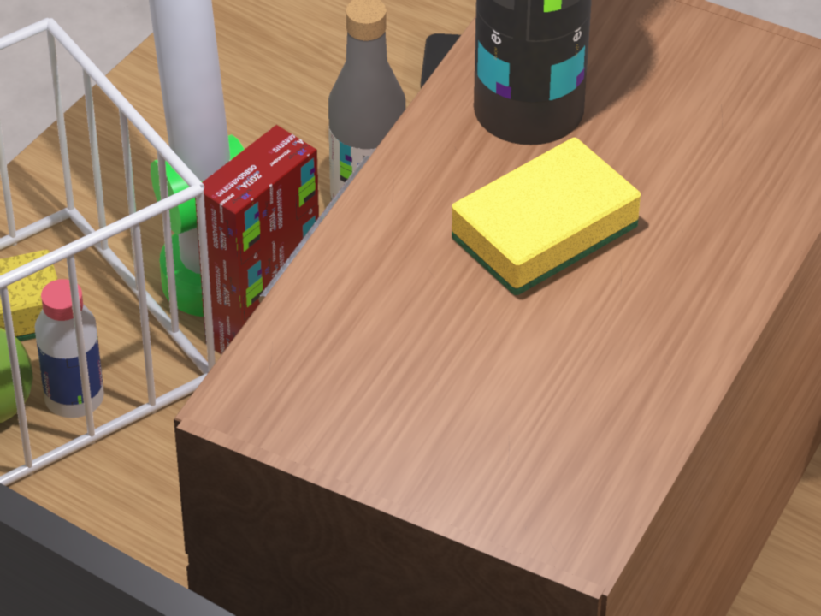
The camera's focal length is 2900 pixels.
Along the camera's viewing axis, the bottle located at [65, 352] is 2.15 metres out.
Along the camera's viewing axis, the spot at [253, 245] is 2.16 metres out.
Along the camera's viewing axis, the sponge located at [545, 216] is 1.87 metres out.
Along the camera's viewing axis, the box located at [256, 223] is 2.14 metres out.
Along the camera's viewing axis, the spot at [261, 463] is 1.78 metres out.
